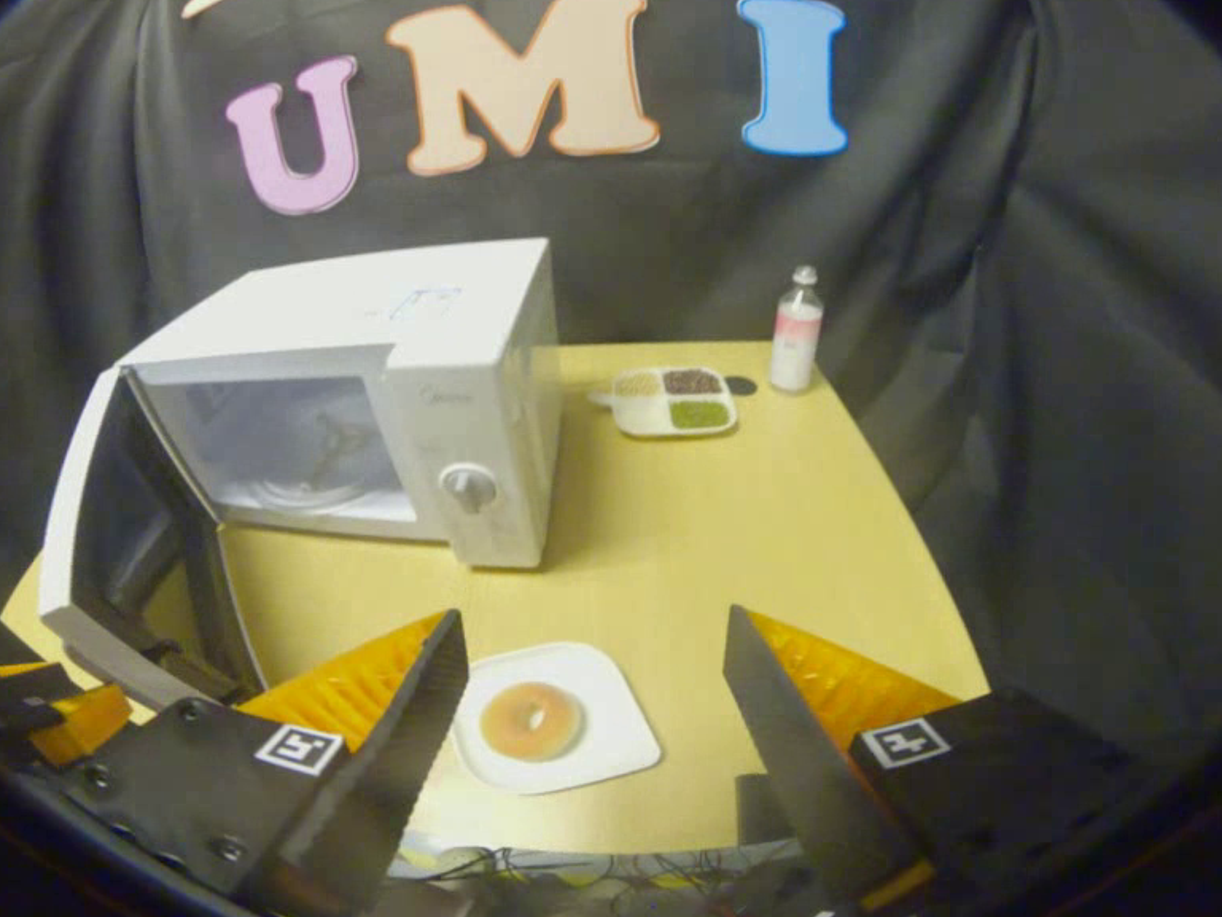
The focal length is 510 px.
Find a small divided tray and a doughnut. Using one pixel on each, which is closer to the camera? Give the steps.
Small divided tray: pixel (667, 401), depth ≈ 67.4 cm
Doughnut: pixel (533, 712), depth ≈ 30.5 cm
Depths: 30.5 < 67.4
Closer to the camera: doughnut
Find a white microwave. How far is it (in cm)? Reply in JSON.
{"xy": [334, 406], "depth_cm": 63.5}
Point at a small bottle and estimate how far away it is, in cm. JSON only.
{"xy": [794, 343], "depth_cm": 64.4}
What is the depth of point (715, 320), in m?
0.803
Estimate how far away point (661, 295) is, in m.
0.783
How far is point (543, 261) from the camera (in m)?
0.513
